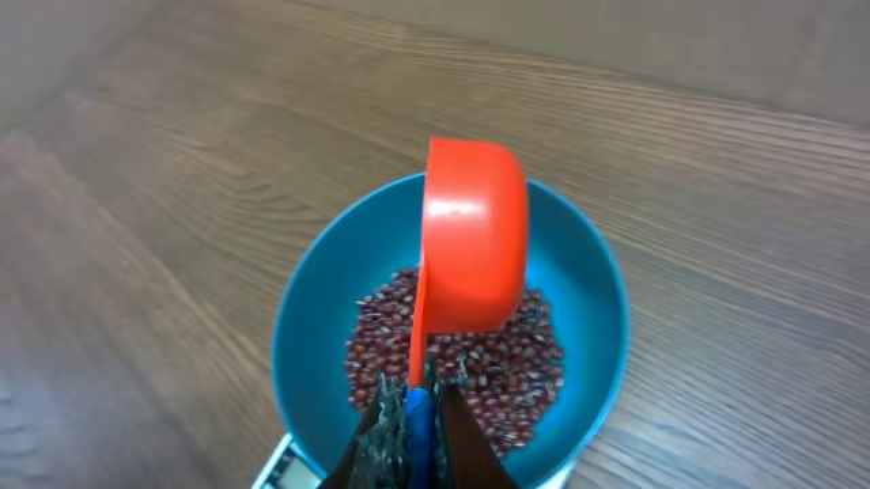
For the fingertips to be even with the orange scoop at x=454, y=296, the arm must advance 0.028 metres.
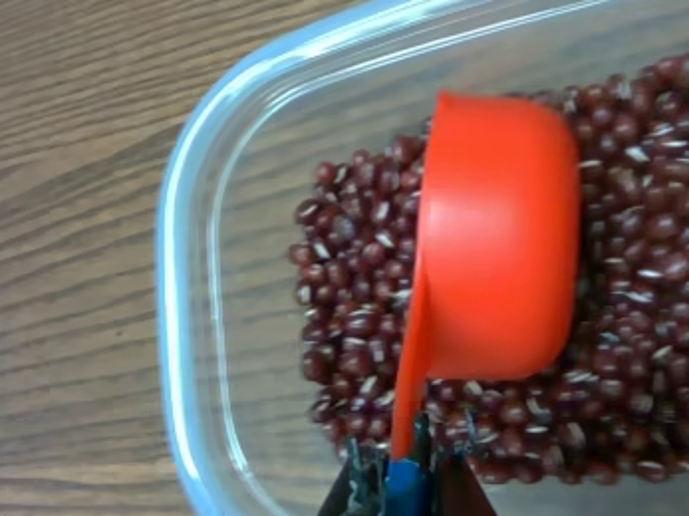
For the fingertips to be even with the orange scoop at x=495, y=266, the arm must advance 0.030 metres.
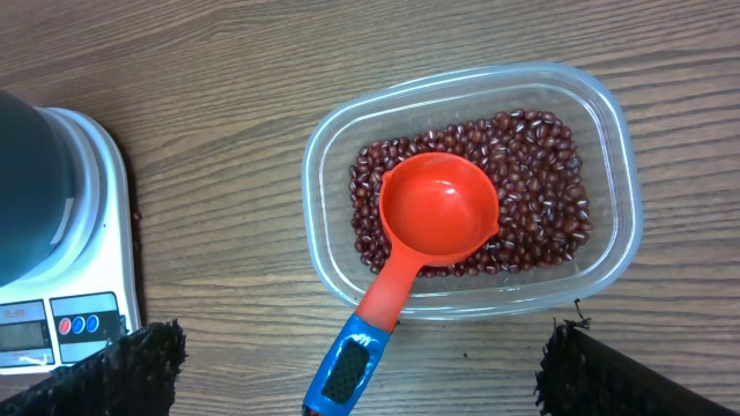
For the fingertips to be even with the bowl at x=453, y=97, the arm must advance 0.127 metres.
